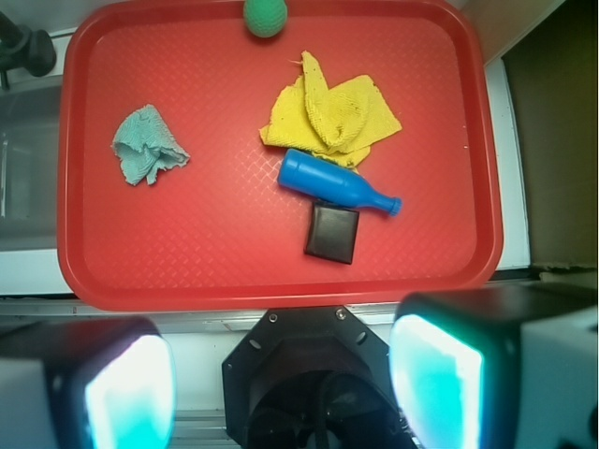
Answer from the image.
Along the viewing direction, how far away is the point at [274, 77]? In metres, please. It's 0.291 m away.
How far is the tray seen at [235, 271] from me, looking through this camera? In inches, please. Its depth is about 10.9 in.
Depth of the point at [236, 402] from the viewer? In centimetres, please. The depth is 25.8 cm.
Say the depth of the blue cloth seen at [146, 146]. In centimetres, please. It's roughly 26.1 cm from the lens.
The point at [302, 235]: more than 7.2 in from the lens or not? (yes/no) yes
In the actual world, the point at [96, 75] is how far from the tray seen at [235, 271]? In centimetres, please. The distance is about 23.8 cm.
